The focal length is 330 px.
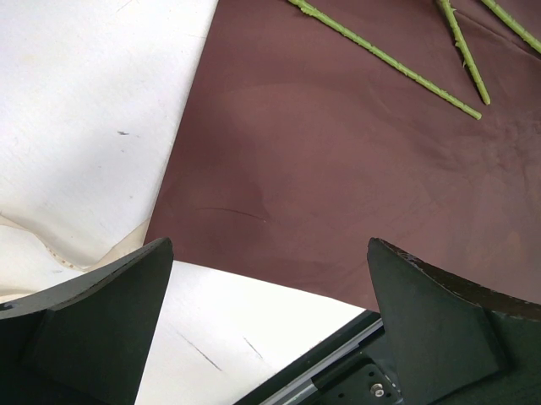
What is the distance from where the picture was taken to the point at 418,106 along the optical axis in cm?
28.0

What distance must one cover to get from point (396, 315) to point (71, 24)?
10.29 inches

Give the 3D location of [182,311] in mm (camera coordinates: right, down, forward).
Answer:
(-81, 94, 299)

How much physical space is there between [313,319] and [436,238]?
14.5 centimetres

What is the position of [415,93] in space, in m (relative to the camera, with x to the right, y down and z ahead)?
(0.121, -0.096, 0.276)

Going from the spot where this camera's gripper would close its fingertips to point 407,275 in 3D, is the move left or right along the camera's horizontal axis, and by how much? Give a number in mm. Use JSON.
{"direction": "right", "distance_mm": 45}

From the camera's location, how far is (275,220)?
288 millimetres

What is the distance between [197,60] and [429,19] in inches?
7.29

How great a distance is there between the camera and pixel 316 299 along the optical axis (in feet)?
1.051

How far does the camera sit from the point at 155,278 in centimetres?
12.9

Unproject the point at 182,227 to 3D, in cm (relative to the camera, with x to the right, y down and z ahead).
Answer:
(-7.4, 1.6, 27.5)

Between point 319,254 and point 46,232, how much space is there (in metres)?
0.227

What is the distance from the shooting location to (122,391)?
10.1 centimetres

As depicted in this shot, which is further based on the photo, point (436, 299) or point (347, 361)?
point (347, 361)

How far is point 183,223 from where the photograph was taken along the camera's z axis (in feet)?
0.900

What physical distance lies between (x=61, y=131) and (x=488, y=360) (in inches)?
10.83

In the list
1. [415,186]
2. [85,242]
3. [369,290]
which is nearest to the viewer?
[85,242]

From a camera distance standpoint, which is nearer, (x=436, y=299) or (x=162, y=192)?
(x=436, y=299)

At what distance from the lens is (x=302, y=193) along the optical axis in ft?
0.938

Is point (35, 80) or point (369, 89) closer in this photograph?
point (35, 80)

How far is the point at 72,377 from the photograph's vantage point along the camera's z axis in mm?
76

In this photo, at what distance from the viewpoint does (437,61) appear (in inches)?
10.68

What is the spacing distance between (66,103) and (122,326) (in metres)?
0.200

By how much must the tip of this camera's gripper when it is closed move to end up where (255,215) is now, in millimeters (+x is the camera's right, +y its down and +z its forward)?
(-12, -11, 134)

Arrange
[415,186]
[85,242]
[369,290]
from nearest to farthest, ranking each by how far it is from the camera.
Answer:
1. [85,242]
2. [415,186]
3. [369,290]

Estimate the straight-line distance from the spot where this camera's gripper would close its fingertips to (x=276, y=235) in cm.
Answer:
14.4

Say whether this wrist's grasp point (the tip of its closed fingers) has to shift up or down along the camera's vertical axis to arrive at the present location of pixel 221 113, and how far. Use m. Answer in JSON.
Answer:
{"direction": "up", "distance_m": 0.089}
